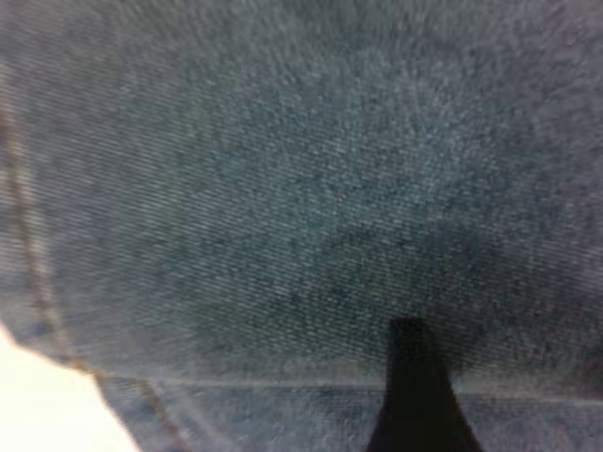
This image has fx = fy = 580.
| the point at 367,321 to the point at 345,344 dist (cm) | 0.8 |
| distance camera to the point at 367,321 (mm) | 129 |
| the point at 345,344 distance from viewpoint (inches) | 5.2 |
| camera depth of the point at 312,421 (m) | 0.146 |
